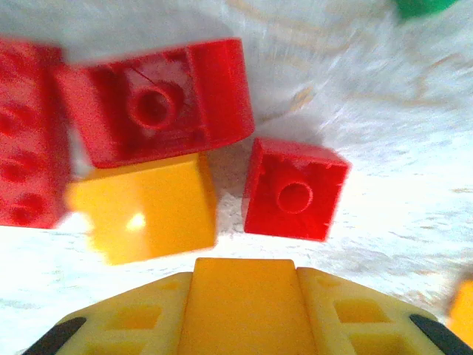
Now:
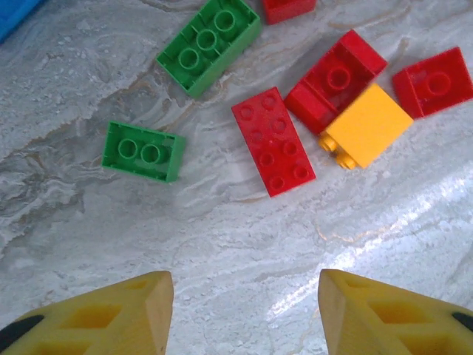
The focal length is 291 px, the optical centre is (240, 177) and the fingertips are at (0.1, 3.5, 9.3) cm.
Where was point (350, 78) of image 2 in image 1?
[171, 119]
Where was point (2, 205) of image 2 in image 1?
out of view
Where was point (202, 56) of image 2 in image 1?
out of view
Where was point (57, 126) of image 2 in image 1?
out of view
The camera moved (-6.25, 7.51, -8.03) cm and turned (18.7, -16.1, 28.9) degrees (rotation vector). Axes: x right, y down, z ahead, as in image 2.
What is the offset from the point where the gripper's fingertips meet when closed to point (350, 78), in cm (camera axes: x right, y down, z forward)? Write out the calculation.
Same point in image 1: (171, 119)
Lens distortion: small
With the camera's turn undone = (171, 119) rotated by (-18.7, 16.1, -28.9) degrees = (256, 231)
Parallax in y = 231 - 78 = 153 px
Pixels from centre = 231 - 177 = 54 px
Depth = (focal length × move down - pixels from centre × move ahead) / parallax = (291 × 7.51 - 54 × (-8.03)) / 153 = (2185.41 - (-433.62)) / 153 = 2619.03 / 153 = 17.1 cm
Right of the camera ≈ 6.6 cm
Down from the camera ≈ -5.9 cm
From the fingertips = (right, down, depth) - fingertips = (6.6, -5.9, 17.1) - (0.1, 3.5, 9.3) = (6.5, -9.4, 7.8) cm
Between the fingers? no
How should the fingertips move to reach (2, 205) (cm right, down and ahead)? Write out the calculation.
Same point in image 1: out of view, so can't triangulate
Estimated depth ≈ 22.8 cm
Right of the camera ≈ -18.9 cm
Down from the camera ≈ 2.2 cm
From the fingertips = (right, down, depth) - fingertips = (-18.9, 2.2, 22.8) - (0.1, 3.5, 9.3) = (-19.0, -1.3, 13.5) cm
Between the fingers? no
